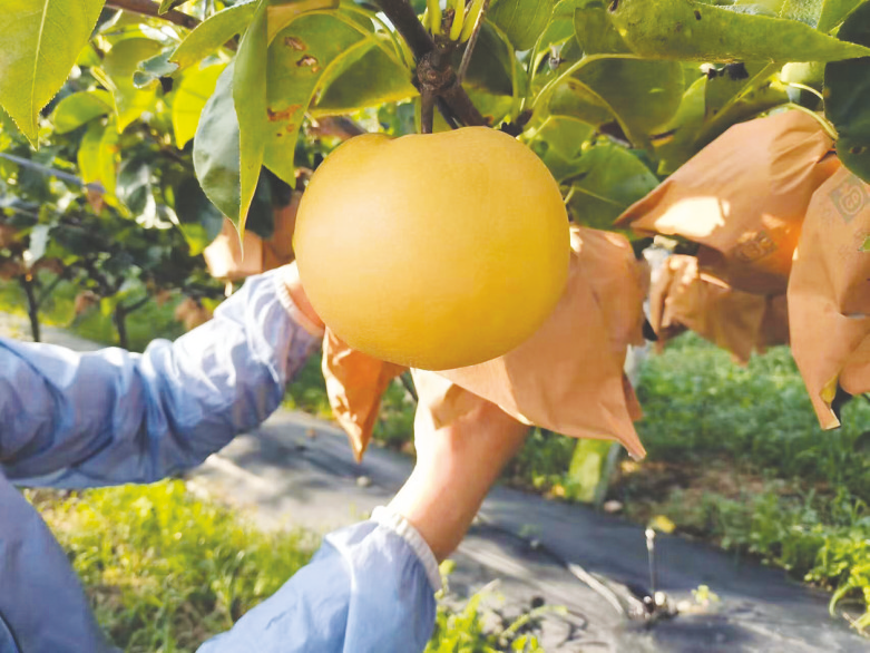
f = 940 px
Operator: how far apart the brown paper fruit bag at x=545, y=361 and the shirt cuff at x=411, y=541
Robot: approx. 16.5 cm
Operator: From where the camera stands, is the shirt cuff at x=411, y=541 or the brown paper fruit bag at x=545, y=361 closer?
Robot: the brown paper fruit bag
